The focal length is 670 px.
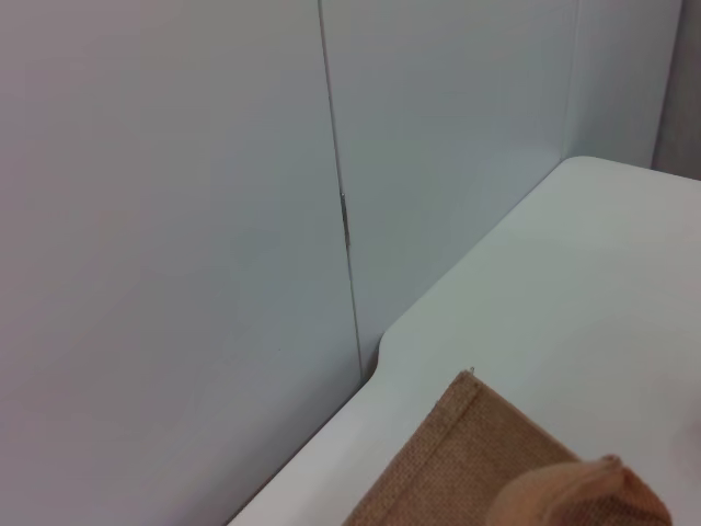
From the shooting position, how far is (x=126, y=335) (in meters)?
0.361

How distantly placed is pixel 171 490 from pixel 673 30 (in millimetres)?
923

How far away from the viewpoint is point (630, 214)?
69.1cm

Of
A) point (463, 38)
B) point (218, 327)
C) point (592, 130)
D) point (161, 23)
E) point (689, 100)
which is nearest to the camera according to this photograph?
point (161, 23)

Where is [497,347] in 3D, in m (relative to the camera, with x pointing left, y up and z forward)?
(-0.129, -0.069, 0.558)

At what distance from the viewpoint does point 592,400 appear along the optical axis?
0.504 m

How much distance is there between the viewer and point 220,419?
44.7 centimetres

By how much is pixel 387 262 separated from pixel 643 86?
0.600 meters

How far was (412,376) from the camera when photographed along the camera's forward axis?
1.781ft

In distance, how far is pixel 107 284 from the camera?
341mm

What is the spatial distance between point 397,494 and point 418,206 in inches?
9.42

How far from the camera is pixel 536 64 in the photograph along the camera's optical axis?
649mm

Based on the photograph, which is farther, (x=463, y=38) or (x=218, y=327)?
(x=463, y=38)

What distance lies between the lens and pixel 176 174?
0.353 m

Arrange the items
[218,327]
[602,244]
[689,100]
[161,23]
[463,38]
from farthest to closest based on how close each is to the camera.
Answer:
1. [689,100]
2. [602,244]
3. [463,38]
4. [218,327]
5. [161,23]

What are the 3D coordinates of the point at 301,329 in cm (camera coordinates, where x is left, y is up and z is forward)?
(3.0, -4.7, 48.7)

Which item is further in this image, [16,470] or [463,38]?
[463,38]

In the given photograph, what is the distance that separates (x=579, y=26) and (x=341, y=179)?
1.277 feet

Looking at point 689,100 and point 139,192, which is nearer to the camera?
point 139,192

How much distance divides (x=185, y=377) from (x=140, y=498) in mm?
79

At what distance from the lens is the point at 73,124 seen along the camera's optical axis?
29.9 cm

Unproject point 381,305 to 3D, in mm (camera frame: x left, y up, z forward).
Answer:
(-33, -34, 568)

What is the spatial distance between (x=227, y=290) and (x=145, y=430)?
3.71 inches
